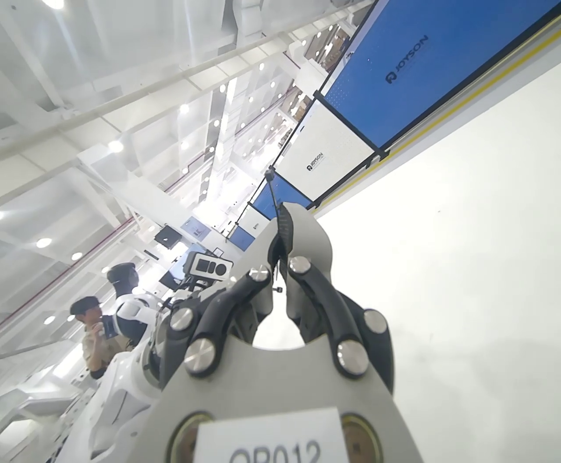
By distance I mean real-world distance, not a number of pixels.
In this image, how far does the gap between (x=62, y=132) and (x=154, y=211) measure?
130.7cm

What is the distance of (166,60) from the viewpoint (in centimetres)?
302.4

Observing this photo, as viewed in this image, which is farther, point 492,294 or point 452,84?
point 452,84

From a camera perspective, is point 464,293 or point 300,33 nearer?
point 464,293

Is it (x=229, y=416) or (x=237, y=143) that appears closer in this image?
(x=229, y=416)

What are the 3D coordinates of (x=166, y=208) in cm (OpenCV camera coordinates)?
(-201.6, -13.6, 313.2)

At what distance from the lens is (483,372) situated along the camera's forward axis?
0.483ft

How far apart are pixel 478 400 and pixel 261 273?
0.190 metres

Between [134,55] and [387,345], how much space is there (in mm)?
4038

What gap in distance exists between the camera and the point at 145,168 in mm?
3796

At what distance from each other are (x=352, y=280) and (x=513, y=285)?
20.9 centimetres

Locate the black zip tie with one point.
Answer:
[274,190]

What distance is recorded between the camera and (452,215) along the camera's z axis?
0.864 ft

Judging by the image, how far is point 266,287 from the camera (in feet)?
0.274

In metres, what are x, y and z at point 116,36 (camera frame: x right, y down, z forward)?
(-2.136, -2.213, 2.366)

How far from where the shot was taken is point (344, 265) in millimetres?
400

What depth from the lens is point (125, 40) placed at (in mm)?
2463

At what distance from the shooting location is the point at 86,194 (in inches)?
121.10
